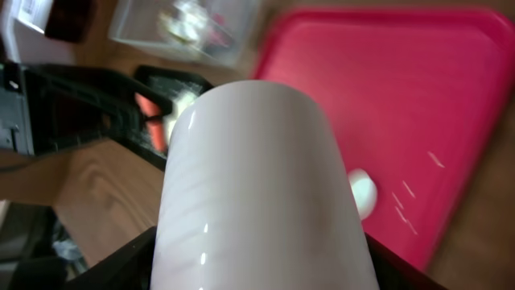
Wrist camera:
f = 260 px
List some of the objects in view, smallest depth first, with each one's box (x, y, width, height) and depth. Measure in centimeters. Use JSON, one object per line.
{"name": "white oval object", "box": [348, 169, 29, 51], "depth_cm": 28.8}
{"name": "red tray", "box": [254, 9, 261, 261], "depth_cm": 28.9}
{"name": "clear plastic container", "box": [109, 0, 151, 66], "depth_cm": 40.2}

